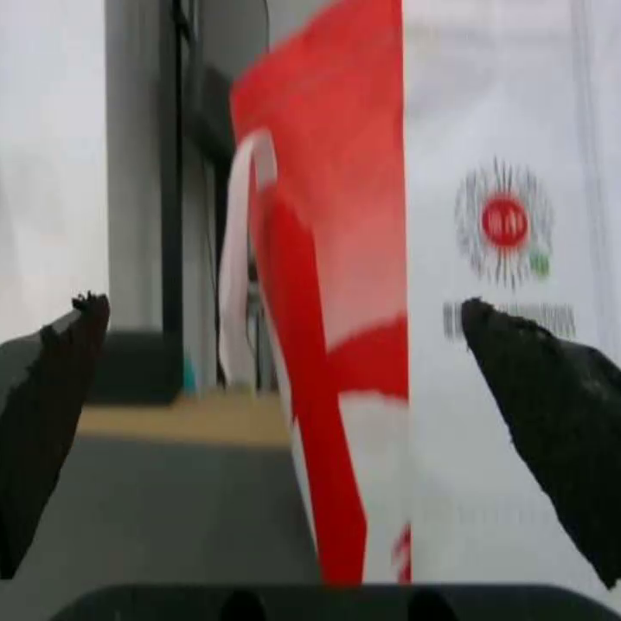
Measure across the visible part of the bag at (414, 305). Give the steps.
True size ≈ 20.5 cm
Opposite edges: (221, 311), (608, 300)
Size in pixels = √((608 - 221)² + (311 - 300)²) = 387 px
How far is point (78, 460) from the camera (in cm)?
56.1
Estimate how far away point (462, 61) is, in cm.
19.5
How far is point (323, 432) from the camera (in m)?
0.218
